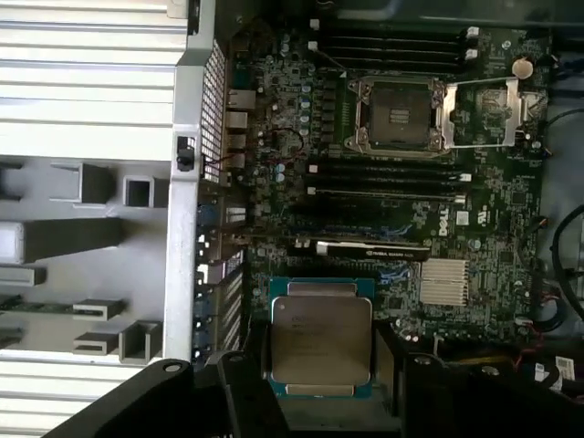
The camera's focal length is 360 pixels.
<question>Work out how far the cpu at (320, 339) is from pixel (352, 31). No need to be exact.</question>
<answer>about 12 in</answer>
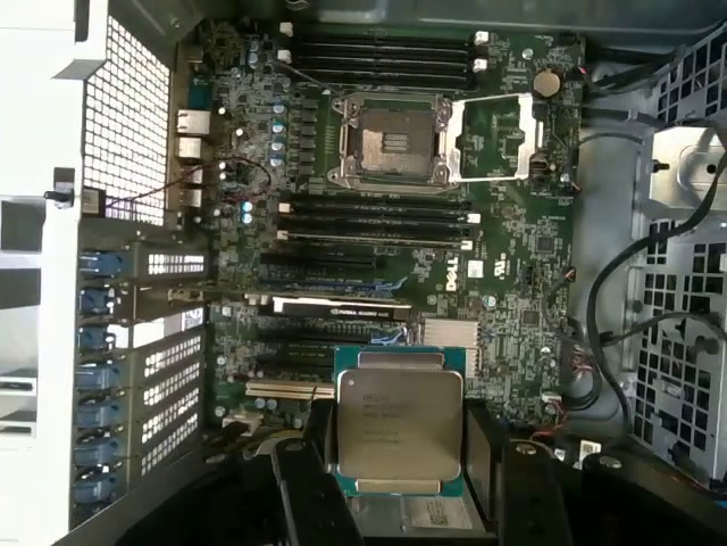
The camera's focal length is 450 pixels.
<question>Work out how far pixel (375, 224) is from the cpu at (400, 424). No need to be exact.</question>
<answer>about 9 in</answer>
